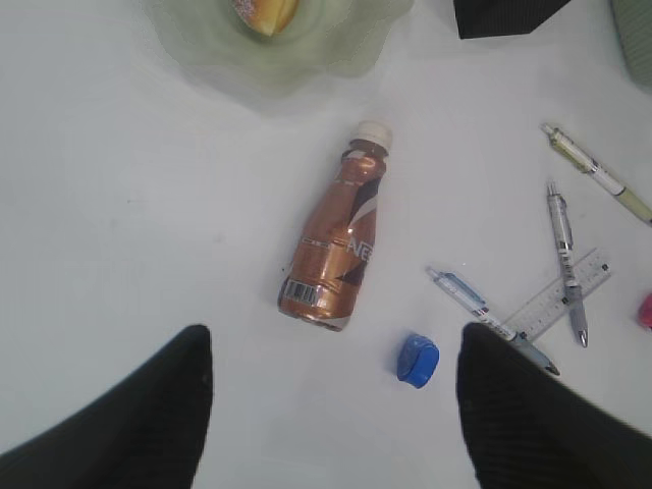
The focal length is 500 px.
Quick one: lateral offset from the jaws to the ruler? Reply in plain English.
Lining my fingers up with the ruler takes a sideways move of 0.184 m to the right.
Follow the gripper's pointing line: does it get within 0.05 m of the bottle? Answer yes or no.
No.
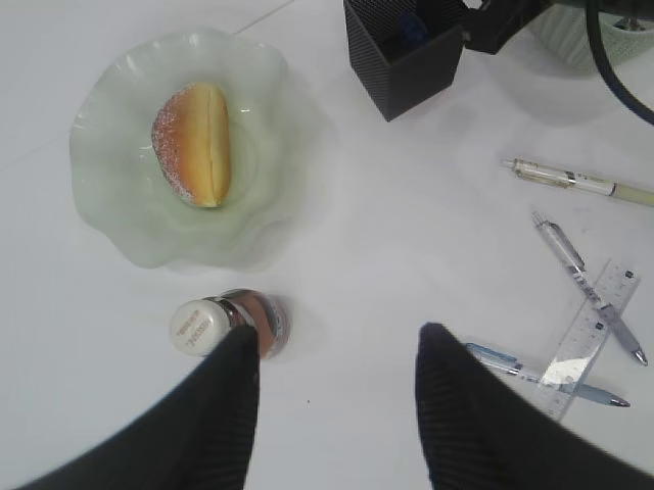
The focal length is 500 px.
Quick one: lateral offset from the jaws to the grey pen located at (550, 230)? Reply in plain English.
Lining my fingers up with the grey pen located at (550, 230) takes a sideways move of 0.184 m to the right.
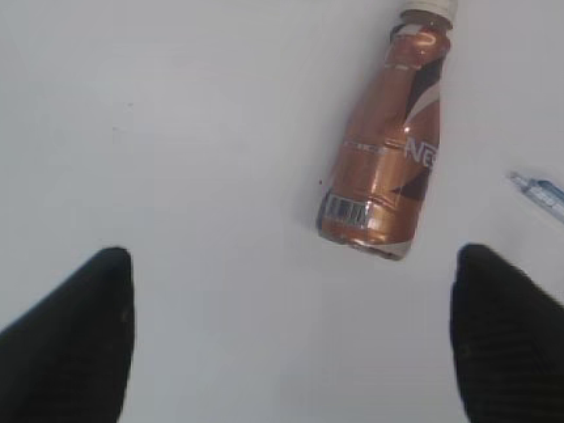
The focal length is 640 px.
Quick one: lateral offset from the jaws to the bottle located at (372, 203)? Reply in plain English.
Lining my fingers up with the bottle located at (372, 203) takes a sideways move of 0.047 m to the right.
